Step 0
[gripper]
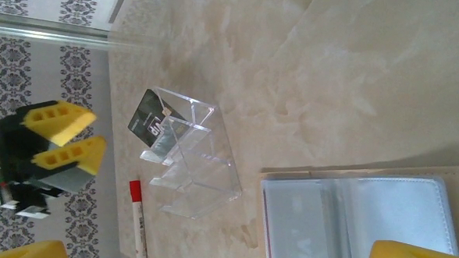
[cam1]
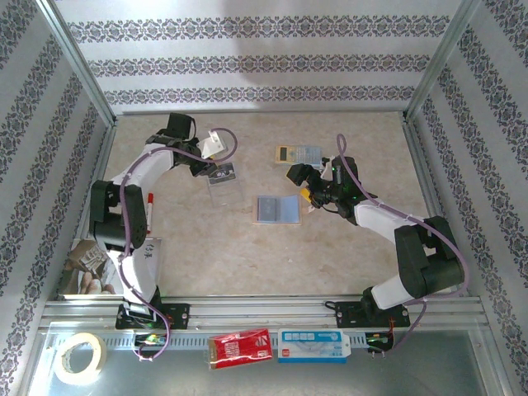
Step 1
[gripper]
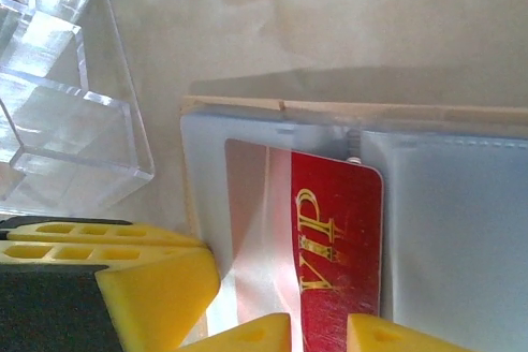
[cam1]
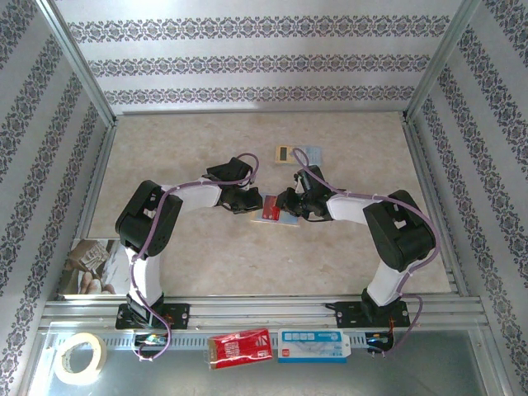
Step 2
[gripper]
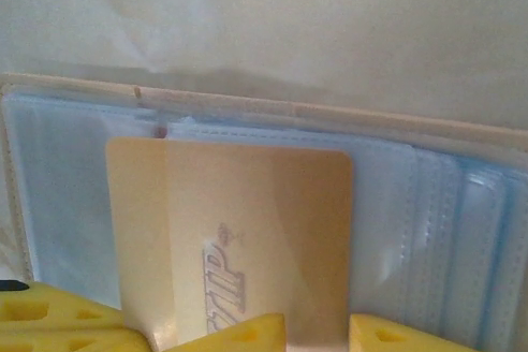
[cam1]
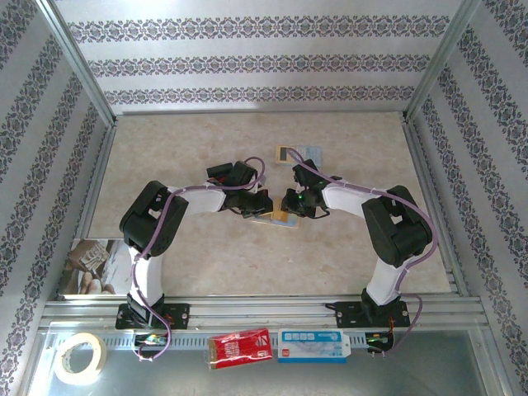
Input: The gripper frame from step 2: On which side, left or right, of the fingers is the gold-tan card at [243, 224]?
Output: Left
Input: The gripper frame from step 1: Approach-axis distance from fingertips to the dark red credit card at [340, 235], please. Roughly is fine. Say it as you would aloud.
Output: Two centimetres
